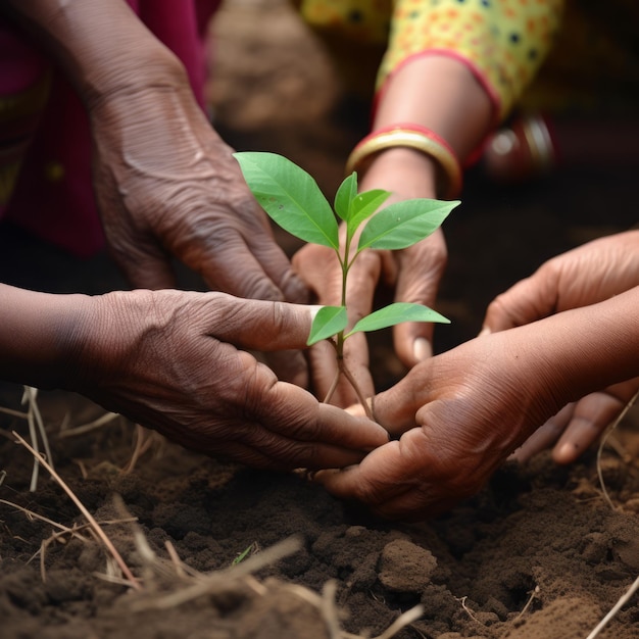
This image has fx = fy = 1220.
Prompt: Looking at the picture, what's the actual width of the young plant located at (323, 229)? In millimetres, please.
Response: 111 mm.

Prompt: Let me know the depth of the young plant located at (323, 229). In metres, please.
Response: 0.64 m.

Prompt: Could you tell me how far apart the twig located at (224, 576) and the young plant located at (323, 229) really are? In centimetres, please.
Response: 19 cm.

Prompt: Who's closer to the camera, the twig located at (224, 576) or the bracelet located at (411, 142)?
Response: The twig.

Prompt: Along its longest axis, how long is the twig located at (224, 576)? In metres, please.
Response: 0.08 m.

